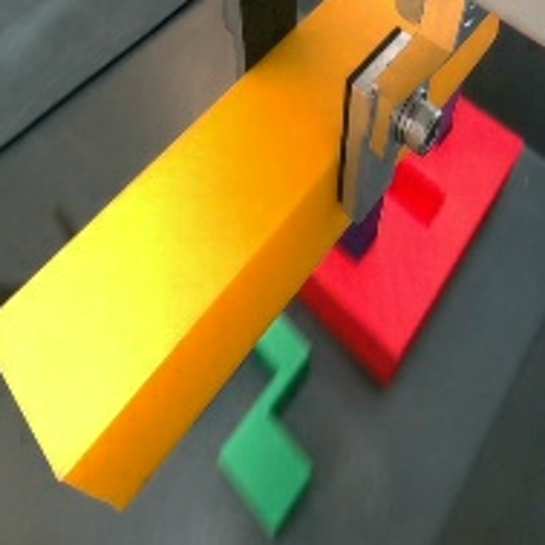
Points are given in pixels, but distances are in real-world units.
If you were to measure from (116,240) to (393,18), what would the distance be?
112 millimetres

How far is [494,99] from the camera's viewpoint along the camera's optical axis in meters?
0.509

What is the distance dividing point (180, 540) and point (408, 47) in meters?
0.340

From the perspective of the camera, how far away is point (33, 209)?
1.626 feet

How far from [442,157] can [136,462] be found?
0.391 m

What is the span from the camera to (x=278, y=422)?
15.66 inches

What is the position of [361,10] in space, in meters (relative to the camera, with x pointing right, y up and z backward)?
(0.033, 0.073, -0.161)

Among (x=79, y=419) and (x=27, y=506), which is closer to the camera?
(x=79, y=419)

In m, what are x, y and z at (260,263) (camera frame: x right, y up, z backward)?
(-0.003, 0.002, -0.130)

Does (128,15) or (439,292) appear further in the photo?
(128,15)

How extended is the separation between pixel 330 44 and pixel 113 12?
1.693ft

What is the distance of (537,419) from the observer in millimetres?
358

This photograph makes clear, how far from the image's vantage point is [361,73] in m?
0.118

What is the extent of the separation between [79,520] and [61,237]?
0.217m

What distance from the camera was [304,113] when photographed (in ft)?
0.470

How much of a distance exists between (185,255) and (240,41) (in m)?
0.059

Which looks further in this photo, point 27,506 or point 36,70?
point 36,70

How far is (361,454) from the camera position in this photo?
1.264ft

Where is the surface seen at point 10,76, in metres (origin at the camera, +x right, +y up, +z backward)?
(-0.307, 0.173, -0.525)

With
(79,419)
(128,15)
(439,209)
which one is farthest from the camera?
(128,15)

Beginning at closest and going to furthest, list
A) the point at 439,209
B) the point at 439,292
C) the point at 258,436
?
1. the point at 258,436
2. the point at 439,292
3. the point at 439,209

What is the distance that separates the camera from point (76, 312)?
4.73 inches

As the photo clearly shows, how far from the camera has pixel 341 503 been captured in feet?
1.219
